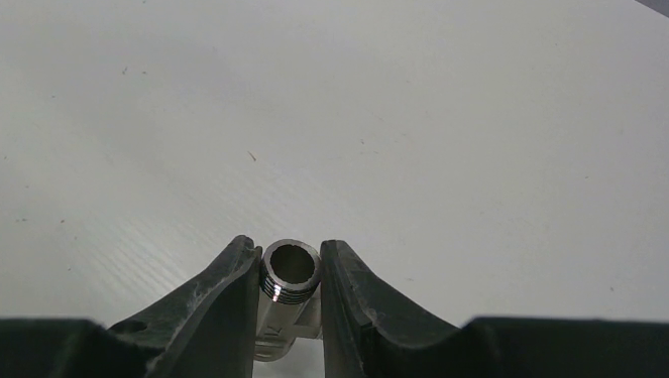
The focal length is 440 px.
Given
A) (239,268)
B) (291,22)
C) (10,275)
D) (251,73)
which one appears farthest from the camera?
(291,22)

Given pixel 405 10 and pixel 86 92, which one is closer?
pixel 86 92

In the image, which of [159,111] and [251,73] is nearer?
[159,111]

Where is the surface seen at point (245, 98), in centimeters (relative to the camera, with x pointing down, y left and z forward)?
(-5.6, 5.6, 26.9)

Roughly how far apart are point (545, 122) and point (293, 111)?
0.178 metres

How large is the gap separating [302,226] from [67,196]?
0.393 ft

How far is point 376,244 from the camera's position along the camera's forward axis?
0.758 ft

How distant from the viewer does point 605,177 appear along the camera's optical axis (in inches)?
11.74

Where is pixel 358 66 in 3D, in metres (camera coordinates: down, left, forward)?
(-0.086, -0.016, 0.308)

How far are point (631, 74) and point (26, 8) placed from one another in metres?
0.455

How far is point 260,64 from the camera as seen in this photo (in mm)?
289

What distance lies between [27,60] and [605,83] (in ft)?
1.352

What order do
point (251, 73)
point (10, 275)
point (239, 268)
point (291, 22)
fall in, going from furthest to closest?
point (291, 22) > point (251, 73) > point (10, 275) > point (239, 268)

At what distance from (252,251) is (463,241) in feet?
0.489

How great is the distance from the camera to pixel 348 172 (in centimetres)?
25.4

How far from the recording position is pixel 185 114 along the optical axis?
0.252 meters

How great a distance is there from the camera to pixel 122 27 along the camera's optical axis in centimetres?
28.1

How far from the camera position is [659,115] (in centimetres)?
34.9

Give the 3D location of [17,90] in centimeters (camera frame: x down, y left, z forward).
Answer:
(-5.7, 18.3, 23.6)

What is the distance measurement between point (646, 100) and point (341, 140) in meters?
0.256

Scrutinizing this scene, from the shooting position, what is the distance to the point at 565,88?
1.127 feet

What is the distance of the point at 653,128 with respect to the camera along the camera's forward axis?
1.109ft

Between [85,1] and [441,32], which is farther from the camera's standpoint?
[441,32]
